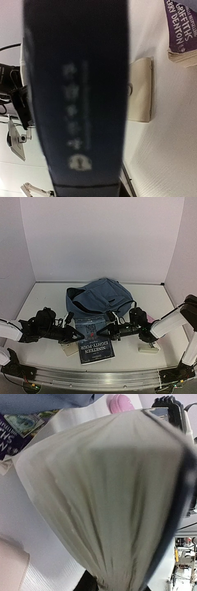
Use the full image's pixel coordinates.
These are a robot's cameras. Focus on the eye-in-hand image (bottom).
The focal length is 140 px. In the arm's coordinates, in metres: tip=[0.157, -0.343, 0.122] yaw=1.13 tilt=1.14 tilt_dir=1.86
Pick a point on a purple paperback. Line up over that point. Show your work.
Purple paperback: at (2, 438)
Spot straight below the gripper: (34, 542)
Offset right in the picture ≈ -0.067 m
Offset up in the picture ≈ 0.109 m
Picture right, in the arm's axes = (cos(yaw), sin(yaw)) = (cos(1.13), sin(1.13)) = (0.427, 0.904)
Picture up, in the arm's axes = (-sin(yaw), cos(yaw)) = (-0.904, 0.427)
Move = offset right * picture right + offset up * picture up = -0.067 * (0.427, 0.904) + 0.109 * (-0.904, 0.427) = (-0.127, -0.014) m
Target = tip + move = (0.157, -0.343) + (-0.127, -0.014) = (0.030, -0.357) m
Distance to move = sqrt((-0.127)^2 + (-0.014)^2) = 0.128 m
Already lined up (within 0.02 m)? 0.128 >= 0.02, so no
